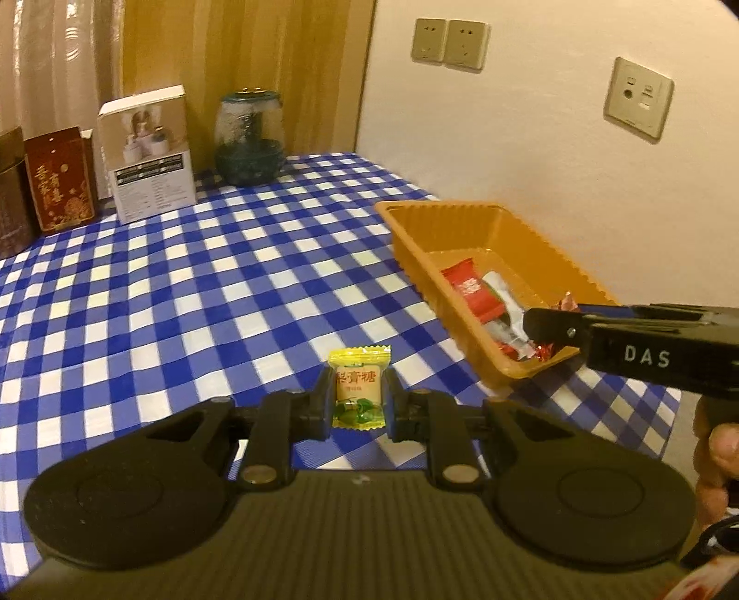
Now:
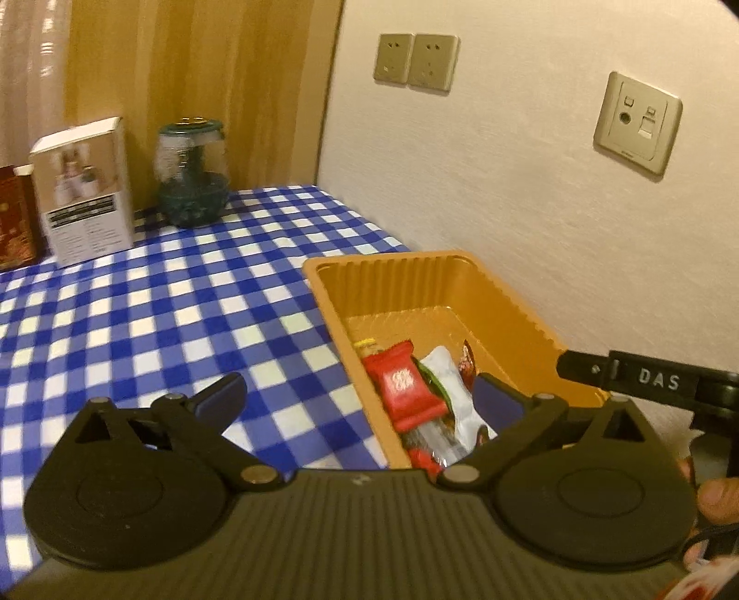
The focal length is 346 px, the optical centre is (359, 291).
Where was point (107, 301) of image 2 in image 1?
[183, 246]
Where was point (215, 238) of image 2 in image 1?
[276, 194]
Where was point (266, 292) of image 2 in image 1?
[334, 235]
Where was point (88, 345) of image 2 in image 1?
[172, 283]
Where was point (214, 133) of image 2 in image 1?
[274, 101]
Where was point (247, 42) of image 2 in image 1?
[294, 23]
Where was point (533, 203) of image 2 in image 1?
[556, 162]
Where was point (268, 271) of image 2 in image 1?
[332, 219]
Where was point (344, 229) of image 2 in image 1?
[390, 188]
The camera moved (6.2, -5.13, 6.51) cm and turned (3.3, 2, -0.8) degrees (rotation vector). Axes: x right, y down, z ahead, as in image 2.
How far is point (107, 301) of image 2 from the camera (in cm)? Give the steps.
In image 1: (183, 246)
Lens distortion: too large to triangulate
Estimated depth ≈ 33.8 cm
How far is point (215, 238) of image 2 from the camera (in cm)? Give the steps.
In image 1: (276, 194)
Lens distortion: too large to triangulate
Estimated depth ≈ 48.7 cm
